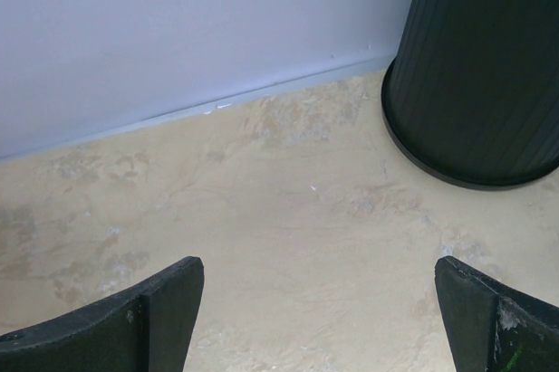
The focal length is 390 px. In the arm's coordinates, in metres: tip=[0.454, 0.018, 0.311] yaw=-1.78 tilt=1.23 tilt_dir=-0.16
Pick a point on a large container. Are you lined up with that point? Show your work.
Large container: at (505, 71)
Going straight down, the gripper lands at: (359, 325)
Gap right in the image ≈ 0.133 m
Gap up in the image ≈ 0.182 m
Image right, in the arm's axes = (cos(yaw), sin(yaw)) = (cos(-1.78), sin(-1.78)) = (-0.208, -0.978)
Image up, in the arm's axes = (-sin(yaw), cos(yaw)) = (0.978, -0.208)
Move = gap right × image right + gap up × image up = 0.133 × (-0.208, -0.978) + 0.182 × (0.978, -0.208) = (0.150, -0.168) m
New position = tip + move = (0.454, 0.018) + (0.150, -0.168) = (0.604, -0.150) m
Length of the move = √(0.150² + (-0.168)²) = 0.225 m
Lined up (within 0.02 m)? 0.225 ≥ 0.02, so no
